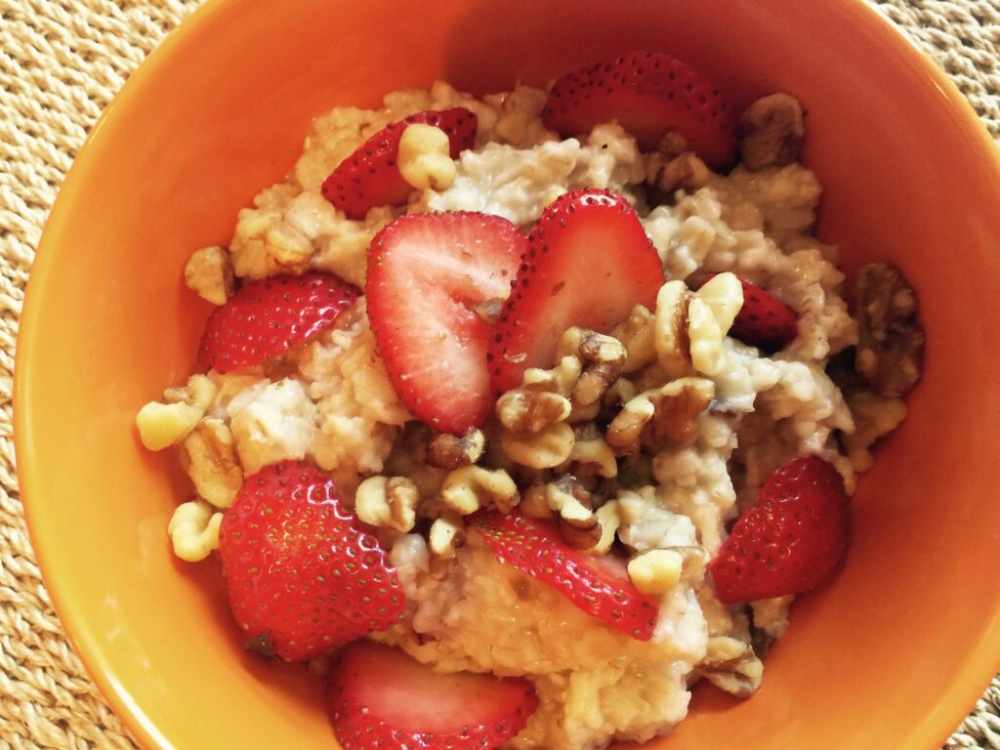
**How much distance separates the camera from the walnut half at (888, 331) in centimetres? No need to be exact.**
25 cm from the camera.

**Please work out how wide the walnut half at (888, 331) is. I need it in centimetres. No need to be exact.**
About 1 cm across.

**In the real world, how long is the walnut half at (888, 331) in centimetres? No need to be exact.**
Best guess, 2 cm.

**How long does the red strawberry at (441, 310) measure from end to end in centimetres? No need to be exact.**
About 3 cm, I think.

